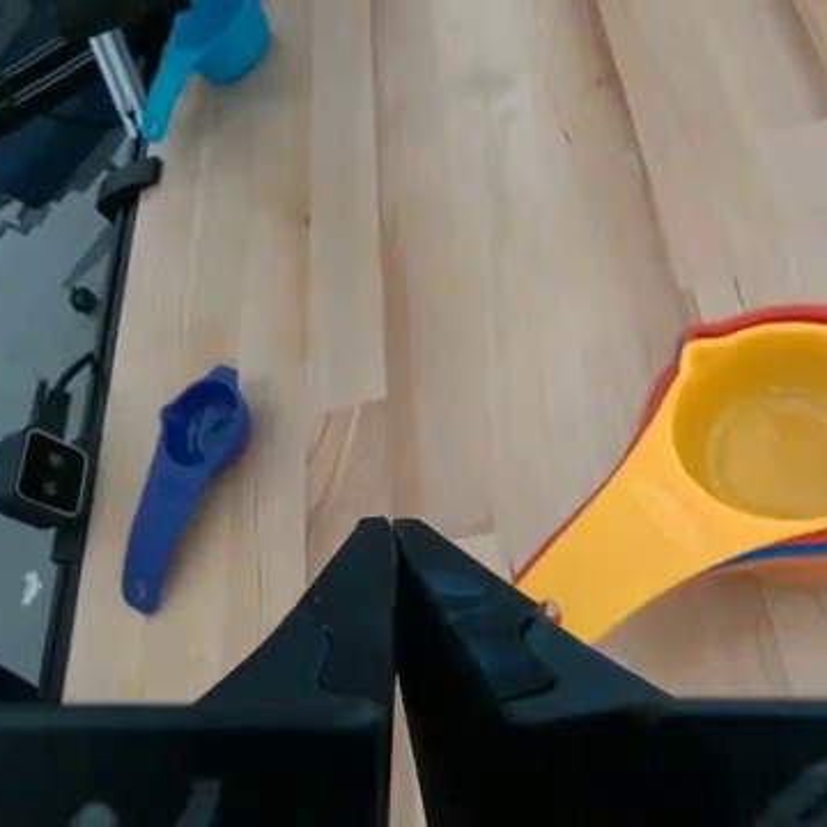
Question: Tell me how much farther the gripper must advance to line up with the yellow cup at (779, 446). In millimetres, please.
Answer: 120 millimetres or so.

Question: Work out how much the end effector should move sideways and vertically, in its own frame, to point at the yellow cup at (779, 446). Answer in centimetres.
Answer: Move 13.3 centimetres right and 3.5 centimetres down.

